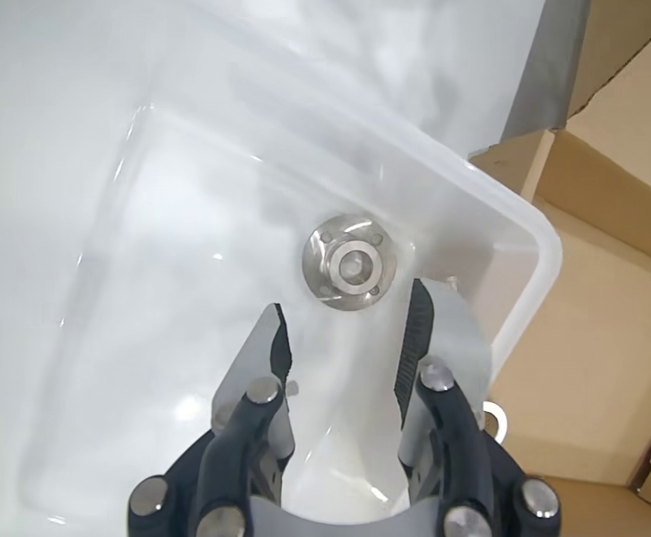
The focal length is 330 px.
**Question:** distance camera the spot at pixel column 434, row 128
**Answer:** approx. 7.8 inches

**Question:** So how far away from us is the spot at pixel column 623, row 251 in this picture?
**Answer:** approx. 8.9 inches

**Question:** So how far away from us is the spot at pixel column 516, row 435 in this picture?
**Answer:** approx. 9.6 inches

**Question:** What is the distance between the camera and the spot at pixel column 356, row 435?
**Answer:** approx. 9.0 inches

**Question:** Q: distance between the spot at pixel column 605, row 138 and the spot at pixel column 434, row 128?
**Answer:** approx. 3.6 inches

